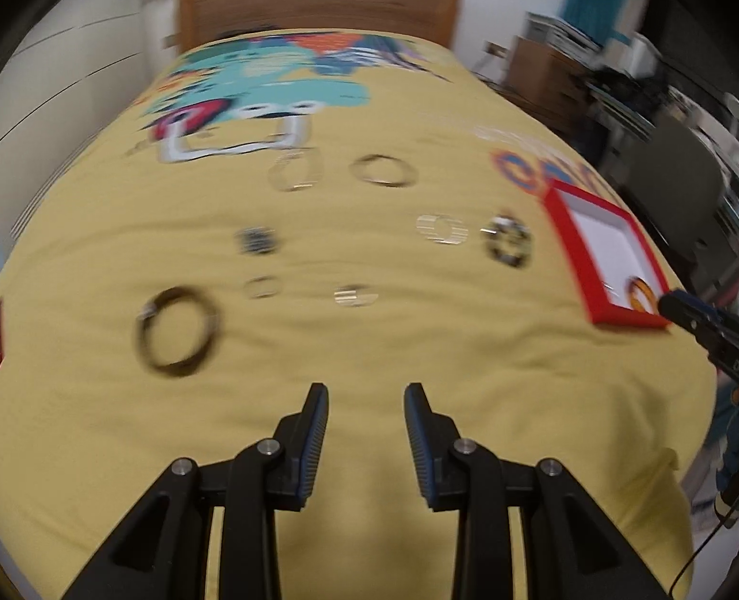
please estimate depth for the spot at (132, 333)
Give it in millimeters. Tell me briefly.
Answer:
Looks like 190 mm.
Depth estimate for the yellow bedspread @ (370, 337), please. Give it in millimeters. Tell me briefly.
Answer:
214 mm or so.
Depth-wise, which is further back, the spot at (285, 210) or the spot at (575, 431)? Tell me briefly.
Answer:
The farther one is the spot at (285, 210).
What distance is the spot at (236, 490) from the camera at (millimeters)? Tell me briefly.
Answer:
Around 56 mm.
Is the spot at (532, 370) or is the spot at (365, 242) the farther one from the camera? Tell me briefly.
Answer:
My answer is the spot at (365, 242).
At what distance from the camera does the spot at (311, 254) appear (millimeters)? Tell me briefly.
Answer:
About 250 mm.
